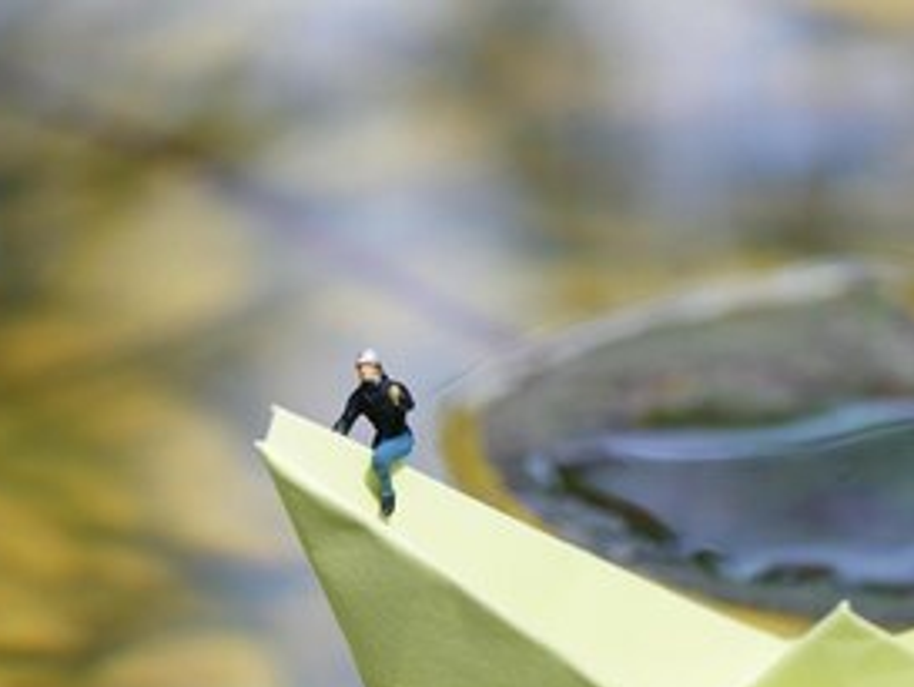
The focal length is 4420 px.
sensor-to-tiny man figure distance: 15 inches
